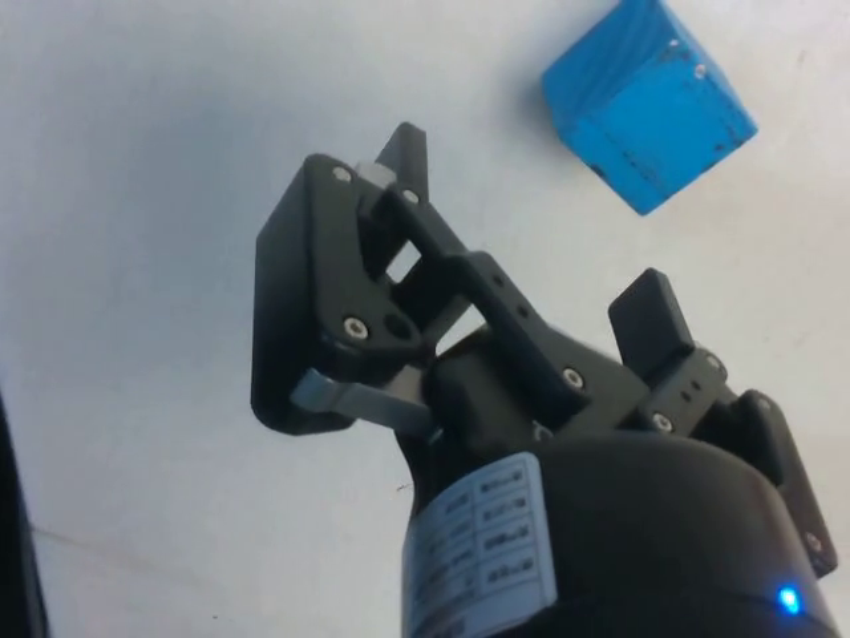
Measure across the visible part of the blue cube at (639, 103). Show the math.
Physical size ~ 6.7 cm
Edge pixels: (584, 36), (699, 174)
Apparent size = sqrt((699 - 584)**2 + (174 - 36)**2) = 180 px
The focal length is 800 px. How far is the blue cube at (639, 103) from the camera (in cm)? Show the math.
Distance = focal length * physical size / apparent size = 800 * 6.7 / 180 = 29.8 cm
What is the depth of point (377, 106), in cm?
32.6
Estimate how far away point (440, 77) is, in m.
0.317
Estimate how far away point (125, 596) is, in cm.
58.6
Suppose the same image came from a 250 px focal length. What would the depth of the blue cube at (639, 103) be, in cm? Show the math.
Distance = focal length * physical size / apparent size = 250 * 6.7 / 180 = 9.3 cm
